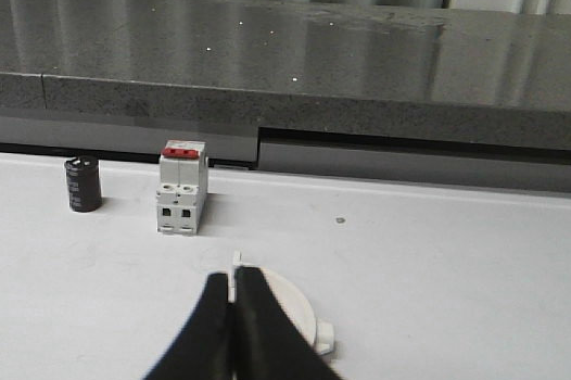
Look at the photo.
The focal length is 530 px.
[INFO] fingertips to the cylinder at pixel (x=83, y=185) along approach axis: 36 cm
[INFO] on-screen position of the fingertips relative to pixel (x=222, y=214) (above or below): below
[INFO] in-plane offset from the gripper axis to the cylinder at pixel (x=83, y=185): left by 14 cm, down by 12 cm
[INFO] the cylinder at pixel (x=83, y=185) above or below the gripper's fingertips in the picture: above
